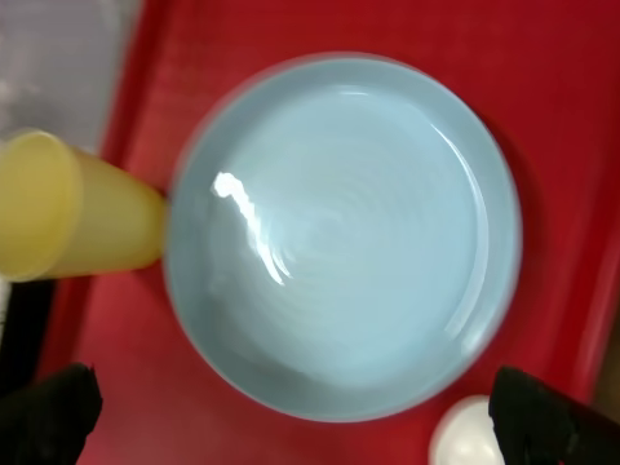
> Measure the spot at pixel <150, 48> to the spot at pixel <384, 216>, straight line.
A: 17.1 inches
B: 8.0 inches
B
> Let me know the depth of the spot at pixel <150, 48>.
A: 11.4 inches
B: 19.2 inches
A
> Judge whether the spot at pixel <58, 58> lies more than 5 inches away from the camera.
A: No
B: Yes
B
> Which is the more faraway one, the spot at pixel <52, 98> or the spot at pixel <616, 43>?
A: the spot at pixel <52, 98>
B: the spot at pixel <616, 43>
A
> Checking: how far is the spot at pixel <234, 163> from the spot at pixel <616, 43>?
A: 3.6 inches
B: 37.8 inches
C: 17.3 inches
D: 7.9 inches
D
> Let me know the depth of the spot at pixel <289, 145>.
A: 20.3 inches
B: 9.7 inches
B
